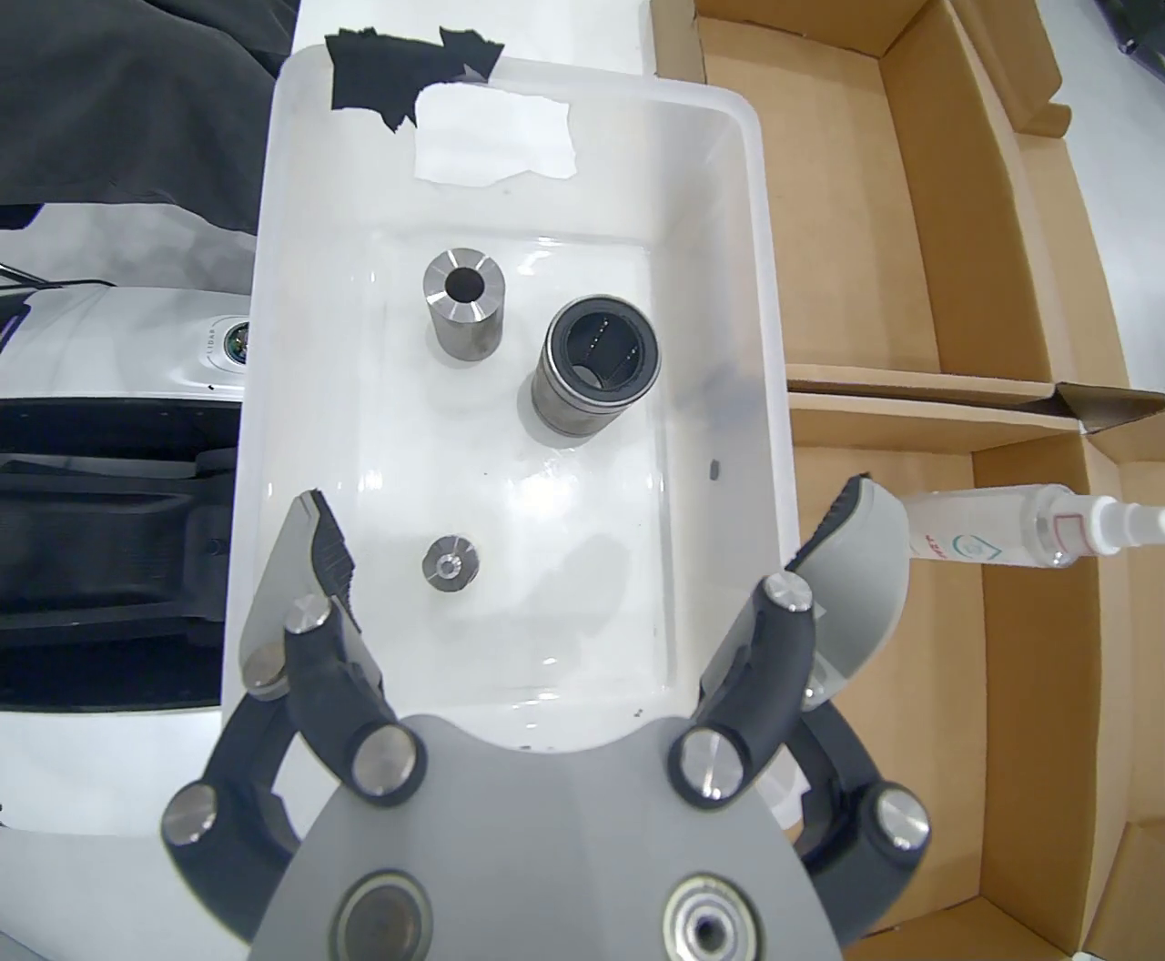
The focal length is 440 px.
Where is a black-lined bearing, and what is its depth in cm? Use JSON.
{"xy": [589, 362], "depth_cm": 23.7}
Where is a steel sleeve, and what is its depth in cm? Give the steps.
Position in the image: (464, 305)
Edge pixels: (427, 304), (504, 304)
Apparent size = 504 - 427 = 77 px
Actual size: about 3.5 cm
Distance from the camera = focal length * actual size / apparent size = 440 * 3.5 / 77 = 20.0 cm
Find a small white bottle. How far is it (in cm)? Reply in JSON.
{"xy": [1003, 535], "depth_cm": 19.5}
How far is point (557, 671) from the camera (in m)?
0.236
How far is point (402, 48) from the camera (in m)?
0.159
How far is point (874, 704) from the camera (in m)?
0.257
